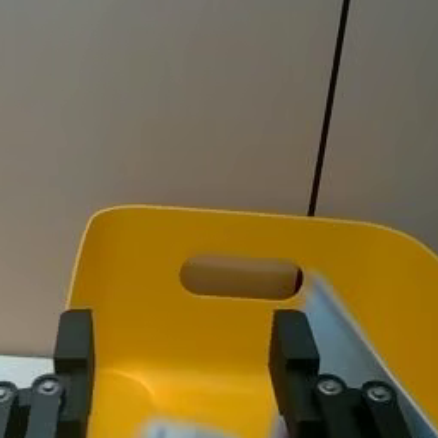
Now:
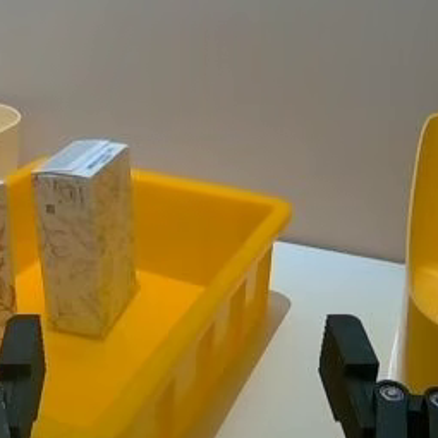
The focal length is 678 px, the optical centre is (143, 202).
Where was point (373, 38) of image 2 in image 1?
[31, 131]
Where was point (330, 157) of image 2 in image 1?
[0, 257]
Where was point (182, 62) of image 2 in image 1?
out of view
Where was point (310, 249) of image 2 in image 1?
out of view
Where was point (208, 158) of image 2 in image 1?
out of view
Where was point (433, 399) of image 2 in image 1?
on the gripper
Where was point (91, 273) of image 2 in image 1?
out of view
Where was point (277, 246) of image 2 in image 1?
out of view
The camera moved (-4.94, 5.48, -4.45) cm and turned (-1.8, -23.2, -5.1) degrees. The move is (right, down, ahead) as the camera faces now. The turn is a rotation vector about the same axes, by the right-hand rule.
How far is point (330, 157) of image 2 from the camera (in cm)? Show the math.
In image 1: (0, 257)
Lens distortion: small
Without the rotation = (0, 257) rotated by (1.8, 23.2, 5.1) degrees = (275, 235)
Shift in y = 235 − 157 = 78 px
Pixels from centre = 235 − 202 = 33 px
Depth = (focal length × move down − pixels from centre × move ahead) / shift = (678 × 5.48 − 33 × (-4.45)) / 78 = (3715.44 − (-146.85)) / 78 = 3862.29 / 78 = 49.5 cm
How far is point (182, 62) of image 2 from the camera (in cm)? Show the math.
In image 1: out of view, so can't triangulate
Depth by eye ≈ 50.6 cm
